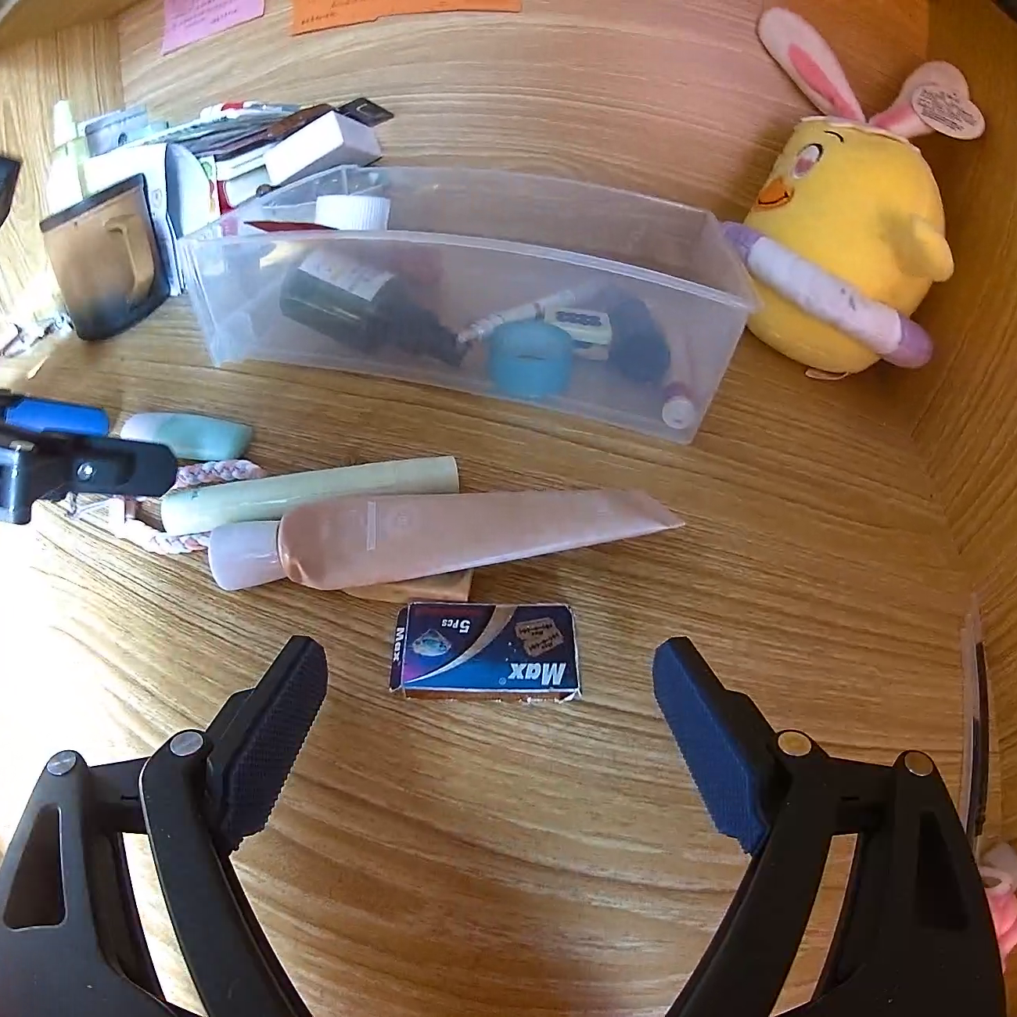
Straight-line distance, the pink tube @ (442, 540) to the pale green tube @ (309, 494): 4.8 centimeters.
As the crow flies, the yellow plush chick @ (849, 243) to the small dark blue box @ (485, 650) is 25.7 centimeters.
Looking through the camera, the pale green tube @ (309, 494) is about 14.9 centimeters away.
From the camera's viewpoint, the farther of the dark bottle @ (356, 314) and the small dark blue box @ (485, 650) is the dark bottle.
Comparing the yellow plush chick @ (849, 243) and the pink tube @ (442, 540), the smaller distance from the camera belongs to the pink tube.
